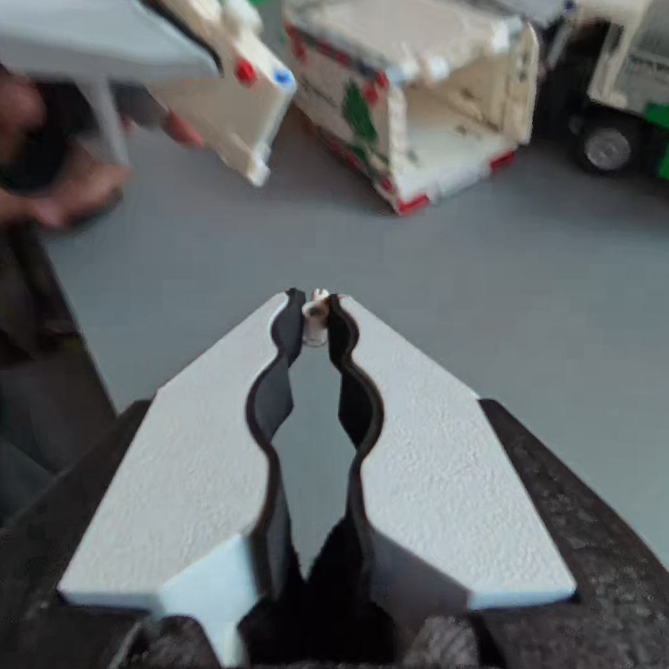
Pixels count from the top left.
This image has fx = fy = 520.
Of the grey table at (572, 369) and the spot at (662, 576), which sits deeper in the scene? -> The grey table at (572, 369) is farther.
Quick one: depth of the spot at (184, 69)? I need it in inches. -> Roughly 5.5 in from the viewpoint.
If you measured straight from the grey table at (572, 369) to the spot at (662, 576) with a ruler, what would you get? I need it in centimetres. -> Looks like 14.9 cm.
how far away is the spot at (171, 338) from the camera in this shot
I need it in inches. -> About 8.9 in from the camera.
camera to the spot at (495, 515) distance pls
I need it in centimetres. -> Around 7.3 cm.
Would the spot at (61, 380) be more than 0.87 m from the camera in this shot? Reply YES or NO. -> NO
